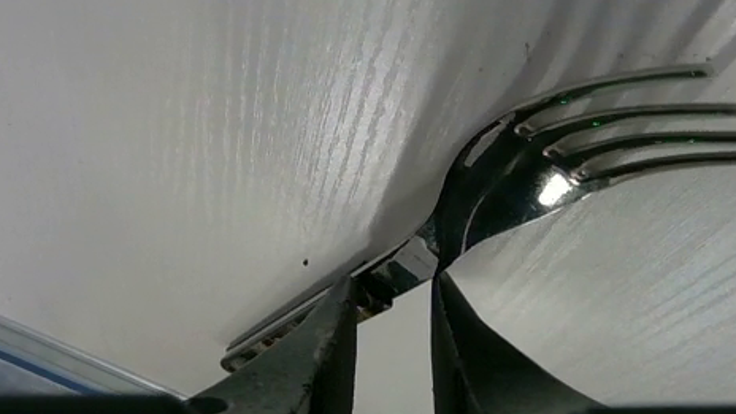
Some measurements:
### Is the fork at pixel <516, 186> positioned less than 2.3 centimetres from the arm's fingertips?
no

